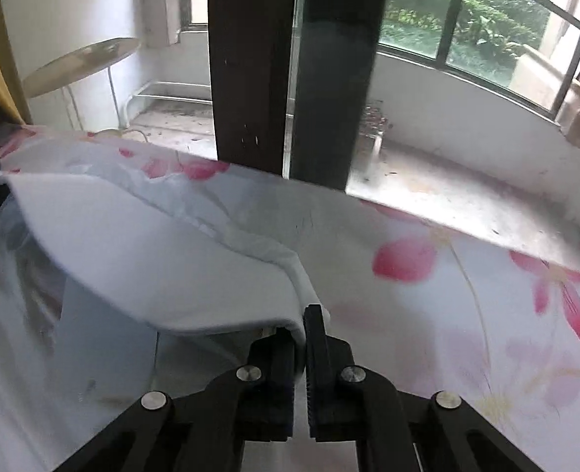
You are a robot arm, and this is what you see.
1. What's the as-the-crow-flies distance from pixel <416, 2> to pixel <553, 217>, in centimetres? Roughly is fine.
Around 143cm.
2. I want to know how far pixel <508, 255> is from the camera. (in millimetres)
It's 195mm away.
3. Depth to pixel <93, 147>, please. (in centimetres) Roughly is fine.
It's 27cm away.
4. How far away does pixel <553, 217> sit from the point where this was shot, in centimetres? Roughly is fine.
The camera is 132cm from pixel <553, 217>.
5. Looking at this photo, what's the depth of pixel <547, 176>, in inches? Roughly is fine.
I'd estimate 49in.
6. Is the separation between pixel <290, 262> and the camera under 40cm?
Yes
